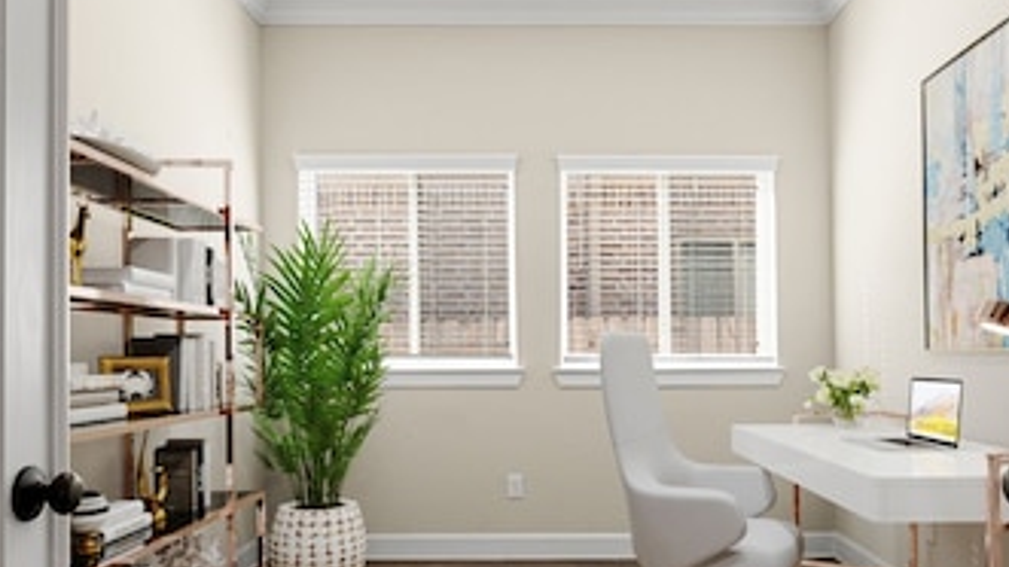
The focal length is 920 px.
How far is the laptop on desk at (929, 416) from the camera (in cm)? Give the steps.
Edges: (933, 377), (933, 445)
Actual size ≈ 25.0 cm
Size in pixels = 445 − 377 = 68 px
Distance from the camera = focal length × actual size ÷ size in pixels = 920 × 25.0 ÷ 68 = 338.2 cm
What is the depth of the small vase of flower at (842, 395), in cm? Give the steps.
Edges: (811, 390), (880, 390)
Actual size ≈ 28.9 cm
Size in pixels = 880 − 811 = 69 px
Distance from the camera = focal length × actual size ÷ size in pixels = 920 × 28.9 ÷ 69 = 385.3 cm
